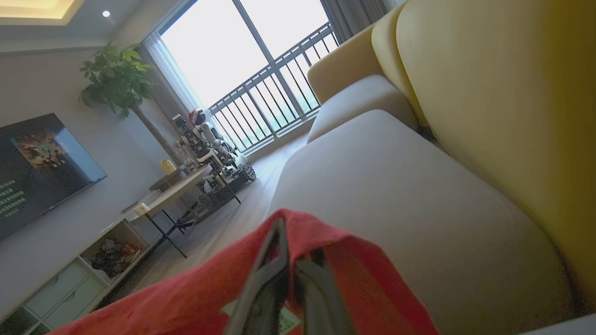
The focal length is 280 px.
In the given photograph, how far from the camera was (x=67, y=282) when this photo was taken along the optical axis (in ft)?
5.618

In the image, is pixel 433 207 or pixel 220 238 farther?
pixel 220 238

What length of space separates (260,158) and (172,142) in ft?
3.723

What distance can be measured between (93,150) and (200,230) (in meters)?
1.367

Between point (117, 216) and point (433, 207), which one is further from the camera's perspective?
point (117, 216)

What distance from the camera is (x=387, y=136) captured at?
89.6 centimetres

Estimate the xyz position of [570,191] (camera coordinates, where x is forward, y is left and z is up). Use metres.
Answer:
(0.372, -0.366, -0.032)

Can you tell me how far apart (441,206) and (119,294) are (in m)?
2.531

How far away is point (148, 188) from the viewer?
3027 millimetres

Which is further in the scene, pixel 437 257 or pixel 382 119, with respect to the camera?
pixel 382 119

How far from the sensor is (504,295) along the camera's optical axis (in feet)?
1.201

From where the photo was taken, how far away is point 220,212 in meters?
2.632

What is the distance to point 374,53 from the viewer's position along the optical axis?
236.9 centimetres

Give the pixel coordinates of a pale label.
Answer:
(287, 321)

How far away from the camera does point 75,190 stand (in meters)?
2.300

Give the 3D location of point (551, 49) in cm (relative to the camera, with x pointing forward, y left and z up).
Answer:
(32.3, -28.2, 13.1)

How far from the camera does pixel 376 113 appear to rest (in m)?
1.212

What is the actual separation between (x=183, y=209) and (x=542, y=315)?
318.4cm
